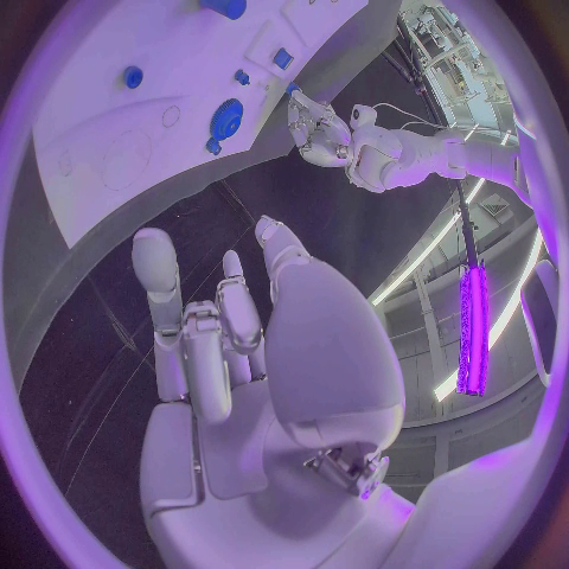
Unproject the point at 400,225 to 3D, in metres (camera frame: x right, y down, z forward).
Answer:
(0.910, -0.352, 0.967)

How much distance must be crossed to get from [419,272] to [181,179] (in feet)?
9.967

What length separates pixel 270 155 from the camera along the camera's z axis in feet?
1.770

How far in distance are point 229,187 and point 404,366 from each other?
3166mm

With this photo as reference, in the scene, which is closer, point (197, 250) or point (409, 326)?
point (197, 250)

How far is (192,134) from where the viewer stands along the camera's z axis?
16.6 cm

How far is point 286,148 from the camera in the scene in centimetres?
61.6

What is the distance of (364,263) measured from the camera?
109.3 cm

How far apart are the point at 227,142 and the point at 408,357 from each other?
3164 mm

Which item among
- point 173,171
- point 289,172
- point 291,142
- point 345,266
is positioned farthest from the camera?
point 345,266

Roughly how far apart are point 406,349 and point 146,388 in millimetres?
3152

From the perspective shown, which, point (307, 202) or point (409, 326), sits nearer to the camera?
point (307, 202)

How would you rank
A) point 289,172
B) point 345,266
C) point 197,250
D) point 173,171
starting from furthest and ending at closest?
point 345,266, point 289,172, point 197,250, point 173,171

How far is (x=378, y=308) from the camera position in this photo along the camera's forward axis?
217.6 cm

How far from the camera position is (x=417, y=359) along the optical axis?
6.632 ft

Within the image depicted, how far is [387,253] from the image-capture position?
41.16 inches

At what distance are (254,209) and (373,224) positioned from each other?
84.5cm

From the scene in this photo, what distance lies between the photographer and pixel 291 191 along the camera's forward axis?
3.156 feet

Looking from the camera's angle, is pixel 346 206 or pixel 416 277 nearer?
pixel 346 206

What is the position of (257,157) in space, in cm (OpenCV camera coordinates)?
(-6.9, -33.0, 45.1)

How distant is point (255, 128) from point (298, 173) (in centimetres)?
70.3

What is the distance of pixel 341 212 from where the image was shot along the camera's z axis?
0.986 metres

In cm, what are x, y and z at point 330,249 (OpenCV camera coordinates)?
(36.1, -19.7, 108.6)
